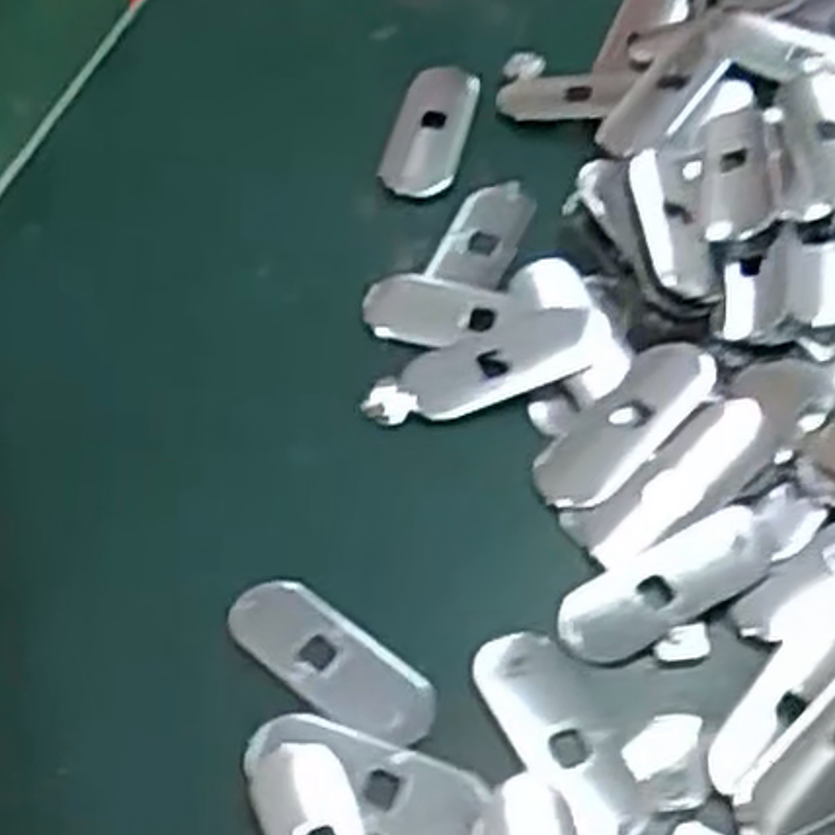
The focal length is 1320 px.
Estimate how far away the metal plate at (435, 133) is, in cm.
37.0
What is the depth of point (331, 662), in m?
0.282
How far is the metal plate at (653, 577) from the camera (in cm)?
28.7
